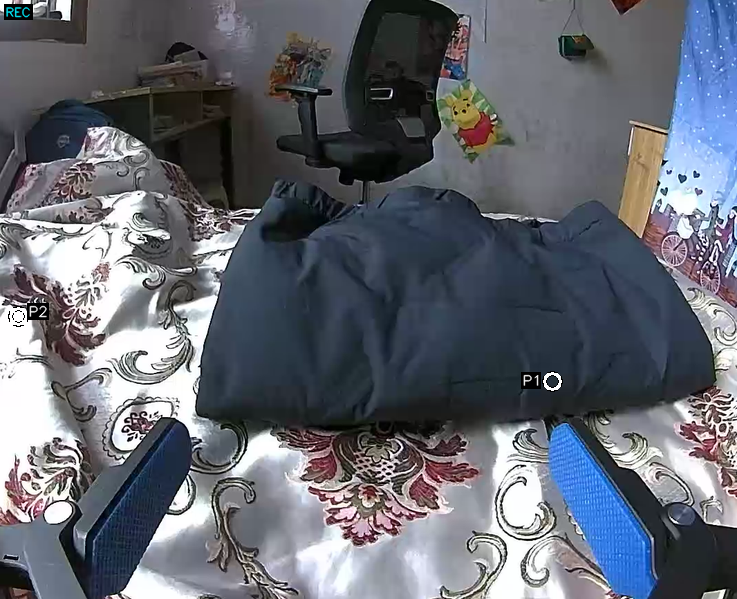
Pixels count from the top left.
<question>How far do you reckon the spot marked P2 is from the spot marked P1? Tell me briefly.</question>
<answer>They're about 46 cm apart.</answer>
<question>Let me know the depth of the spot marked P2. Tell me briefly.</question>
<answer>28 cm, roughly.</answer>
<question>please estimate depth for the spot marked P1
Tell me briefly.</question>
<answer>Roughly 32 cm from the viewpoint.</answer>
